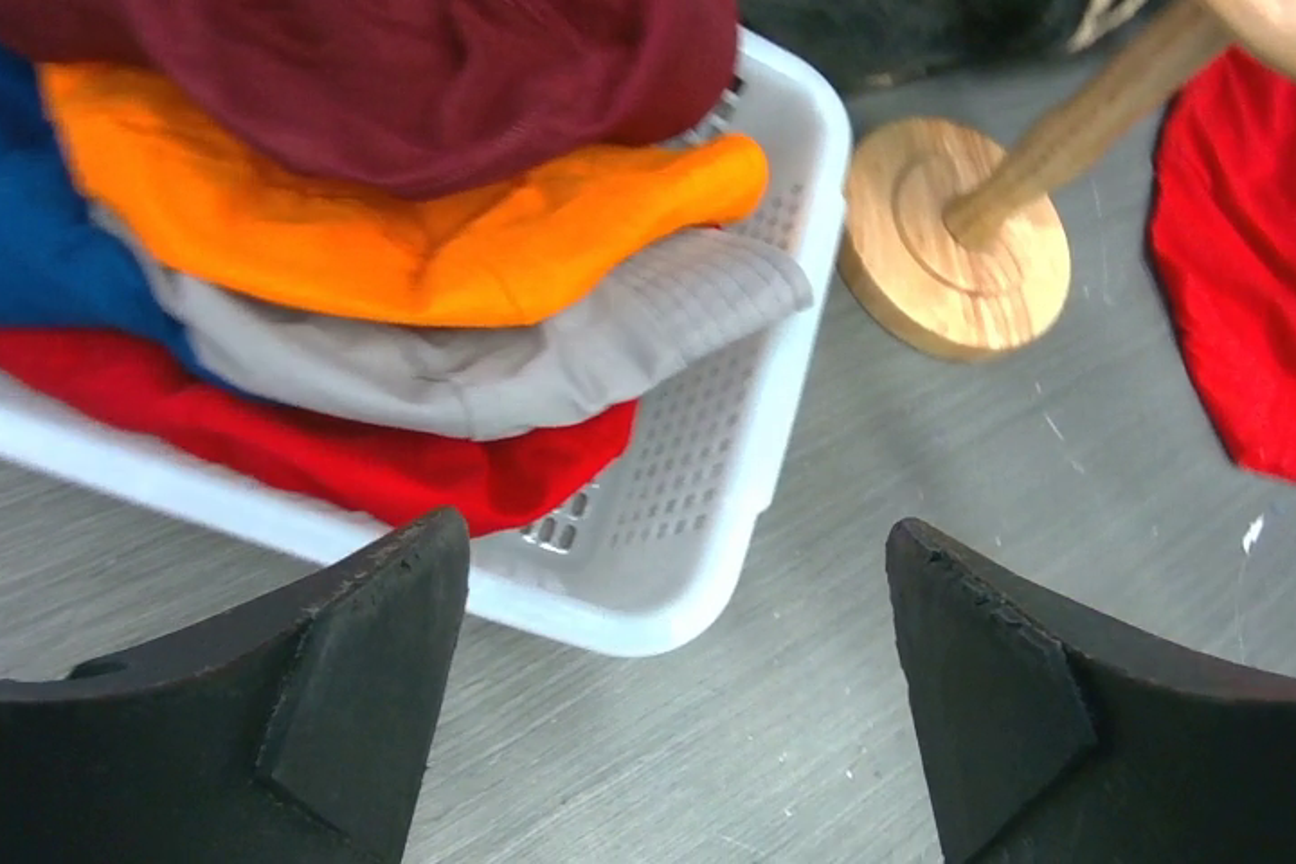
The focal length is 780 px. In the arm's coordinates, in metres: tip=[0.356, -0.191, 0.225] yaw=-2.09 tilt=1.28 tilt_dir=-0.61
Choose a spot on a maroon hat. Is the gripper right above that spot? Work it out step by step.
Maroon hat: pixel (413, 98)
Going straight down, the gripper lands at: (586, 616)
Error right in the image ≈ -0.070 m
Error up in the image ≈ 0.160 m
Image right, in the arm's axes = (cos(yaw), sin(yaw)) = (cos(-2.09), sin(-2.09)) = (-0.496, -0.868)
Image up, in the arm's axes = (-sin(yaw), cos(yaw)) = (0.868, -0.496)
Move = error right × image right + error up × image up = -0.070 × (-0.496, -0.868) + 0.160 × (0.868, -0.496) = (0.174, -0.019) m
Target = tip + move = (0.356, -0.191) + (0.174, -0.019) = (0.530, -0.210) m
Length of the move = √(0.174² + (-0.019)²) = 0.175 m
Lined up (within 0.02 m)? 0.175 ≥ 0.02, so no
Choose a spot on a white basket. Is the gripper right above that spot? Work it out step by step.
White basket: pixel (603, 558)
Going straight down, the gripper lands at: (586, 616)
Error right in the image ≈ 0.020 m
Error up in the image ≈ 0.039 m
Image right, in the arm's axes = (cos(yaw), sin(yaw)) = (cos(-2.09), sin(-2.09)) = (-0.496, -0.868)
Image up, in the arm's axes = (-sin(yaw), cos(yaw)) = (0.868, -0.496)
Move = error right × image right + error up × image up = 0.020 × (-0.496, -0.868) + 0.039 × (0.868, -0.496) = (0.024, -0.037) m
Target = tip + move = (0.356, -0.191) + (0.024, -0.037) = (0.380, -0.228) m
Length of the move = √(0.024² + (-0.037)²) = 0.044 m
Lined up (within 0.02 m)? 0.044 ≥ 0.02, so no
